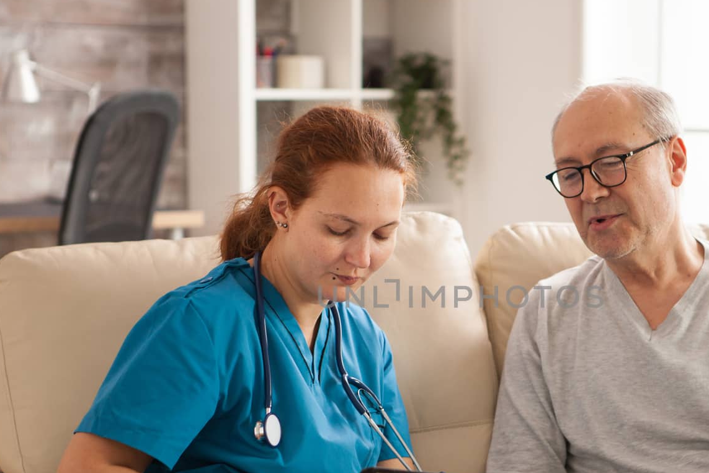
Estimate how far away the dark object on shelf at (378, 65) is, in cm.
440.6
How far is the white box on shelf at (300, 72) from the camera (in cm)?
400.4
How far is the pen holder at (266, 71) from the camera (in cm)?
395.5
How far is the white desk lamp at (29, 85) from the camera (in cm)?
365.6
